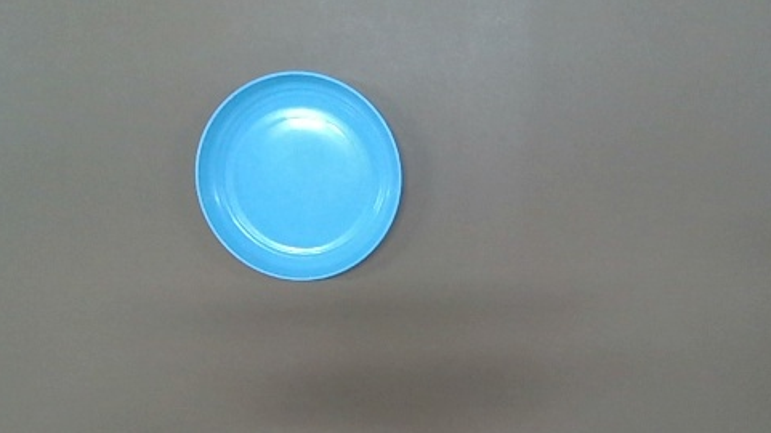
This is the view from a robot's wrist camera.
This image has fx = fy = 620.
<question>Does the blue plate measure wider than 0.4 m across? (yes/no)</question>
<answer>No</answer>
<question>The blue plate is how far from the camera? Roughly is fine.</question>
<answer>0.61 m</answer>
